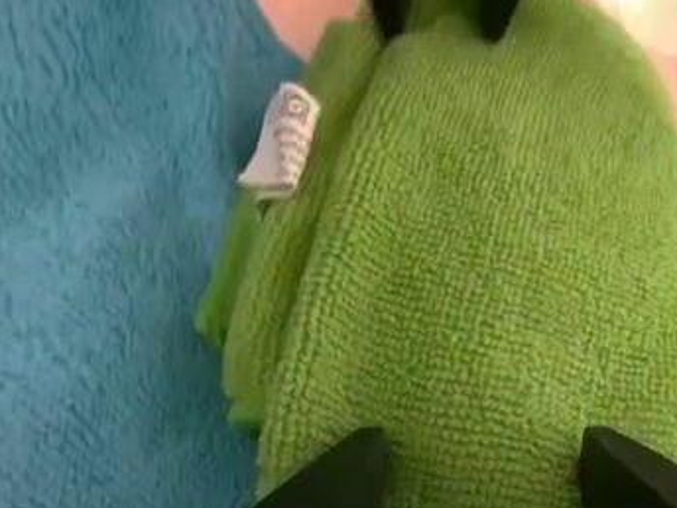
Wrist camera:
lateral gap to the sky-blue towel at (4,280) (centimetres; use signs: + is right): -8
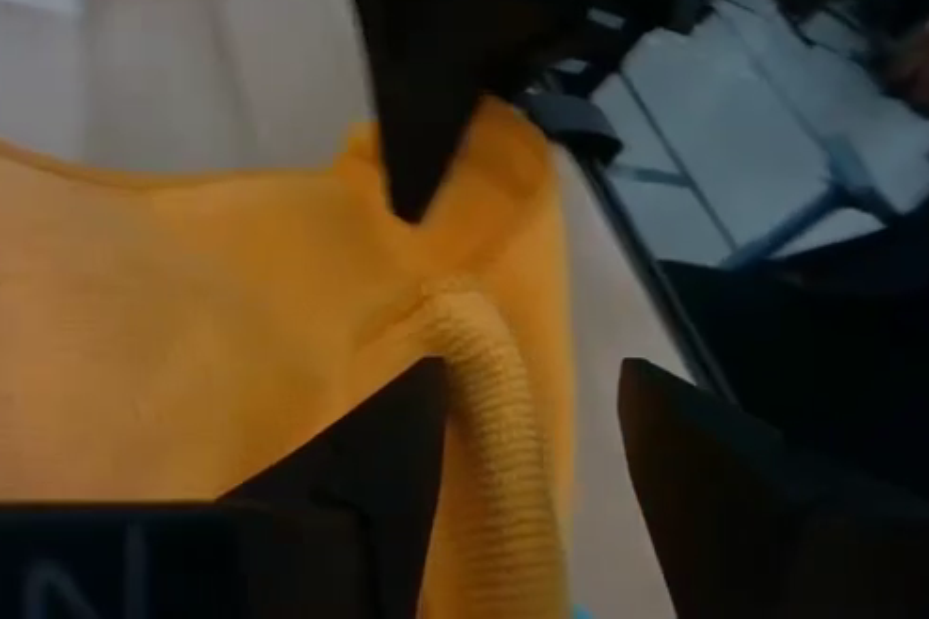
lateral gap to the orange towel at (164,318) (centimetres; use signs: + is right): -9
